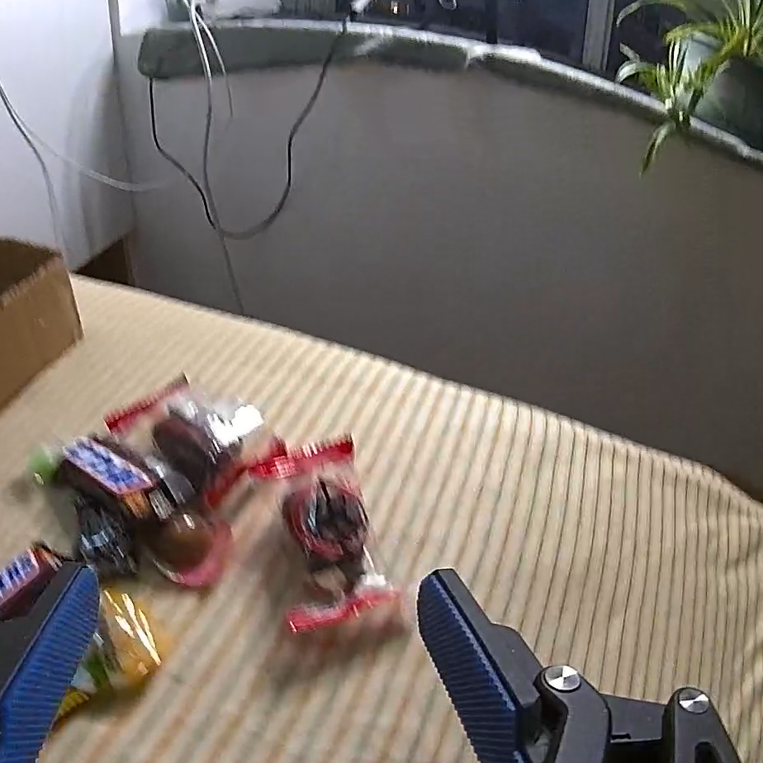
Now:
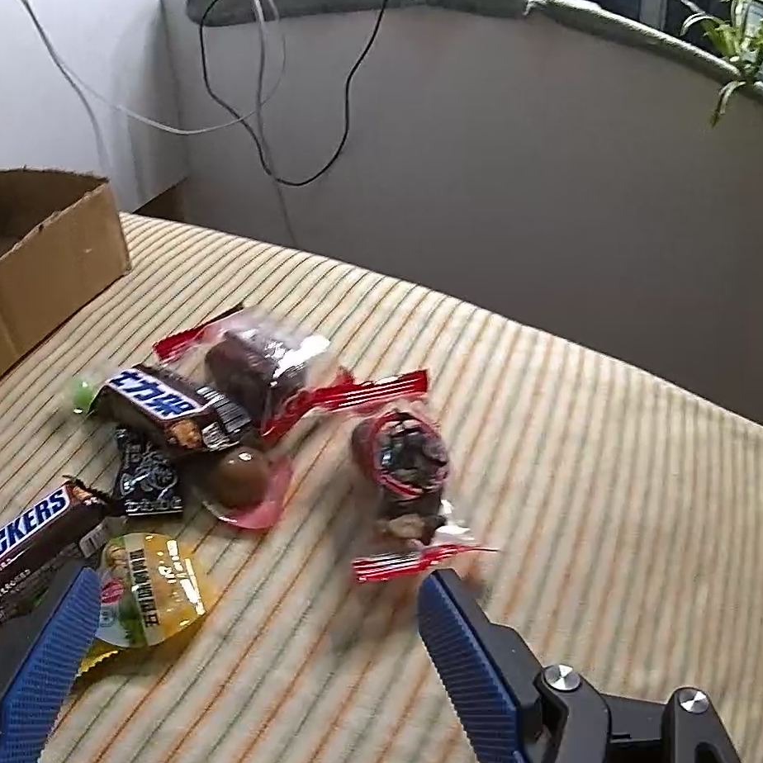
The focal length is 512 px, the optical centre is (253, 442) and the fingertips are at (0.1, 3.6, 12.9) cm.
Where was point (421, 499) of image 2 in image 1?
[342, 556]
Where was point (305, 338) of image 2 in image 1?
[241, 410]
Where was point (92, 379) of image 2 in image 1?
[50, 448]
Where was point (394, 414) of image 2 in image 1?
[319, 479]
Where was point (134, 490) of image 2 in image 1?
[92, 552]
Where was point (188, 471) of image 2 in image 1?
[140, 535]
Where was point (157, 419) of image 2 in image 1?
[110, 491]
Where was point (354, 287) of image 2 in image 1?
[289, 355]
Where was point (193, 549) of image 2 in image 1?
[147, 604]
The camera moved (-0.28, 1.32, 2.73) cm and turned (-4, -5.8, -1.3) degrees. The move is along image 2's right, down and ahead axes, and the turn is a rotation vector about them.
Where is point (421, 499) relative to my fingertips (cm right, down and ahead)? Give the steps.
Match in image 1: (342, 556)
Lens distortion: too large to triangulate
Depth by eye ≈ 16.5 cm
Right of the camera ≈ 5.6 cm
Down from the camera ≈ 1.9 cm
From the fingertips = (right, down, depth) − fingertips = (5.6, 1.9, 16.5) − (0.1, 3.6, 12.9) = (5.5, -1.7, 3.6) cm
Is that point where the fingertips would close? no
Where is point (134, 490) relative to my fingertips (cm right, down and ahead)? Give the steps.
Match in image 1: (92, 552)
Lens distortion: too large to triangulate
Depth by eye ≈ 19.7 cm
Right of the camera = (x − centre x) × depth ÷ focal length = (134 − 253) × 19.7 ÷ 512 = -4.6 cm
Down from the camera = (y − centre y) × depth ÷ focal length = (490 − 442) × 19.7 ÷ 512 = 1.8 cm
From the fingertips = (right, down, depth) − fingertips = (-4.6, 1.8, 19.7) − (0.1, 3.6, 12.9) = (-4.7, -1.8, 6.8) cm
Is that point where the fingertips would close? no
